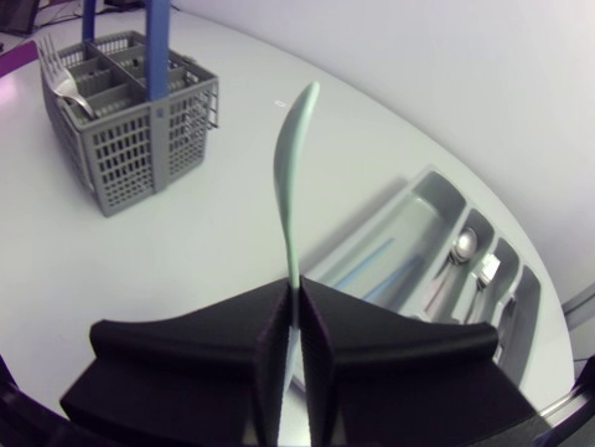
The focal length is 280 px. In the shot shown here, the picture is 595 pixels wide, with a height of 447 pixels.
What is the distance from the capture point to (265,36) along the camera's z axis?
685mm

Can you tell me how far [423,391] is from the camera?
0.121 feet

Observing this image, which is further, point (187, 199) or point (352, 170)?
point (352, 170)

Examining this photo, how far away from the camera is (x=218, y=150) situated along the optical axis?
1.165 ft

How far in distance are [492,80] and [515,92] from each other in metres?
0.060

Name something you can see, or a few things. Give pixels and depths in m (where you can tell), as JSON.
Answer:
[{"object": "grey organizer", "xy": [409, 230], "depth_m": 0.372}, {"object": "pale green utensil", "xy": [291, 163]}]

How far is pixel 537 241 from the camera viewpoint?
57.3 centimetres

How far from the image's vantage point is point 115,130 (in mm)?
184

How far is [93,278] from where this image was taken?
0.681 ft

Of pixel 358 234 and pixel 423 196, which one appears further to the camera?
pixel 423 196

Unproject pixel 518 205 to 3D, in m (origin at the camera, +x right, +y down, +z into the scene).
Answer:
(0.574, -0.038, 0.566)

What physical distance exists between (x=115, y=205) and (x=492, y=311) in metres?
0.472

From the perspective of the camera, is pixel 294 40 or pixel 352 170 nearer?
pixel 352 170

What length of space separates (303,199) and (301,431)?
0.259 metres

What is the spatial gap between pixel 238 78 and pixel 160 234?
0.381m

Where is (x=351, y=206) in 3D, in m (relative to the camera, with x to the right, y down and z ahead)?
(0.071, -0.022, 0.367)

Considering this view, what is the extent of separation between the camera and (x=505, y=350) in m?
0.281

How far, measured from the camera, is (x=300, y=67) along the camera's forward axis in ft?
2.039
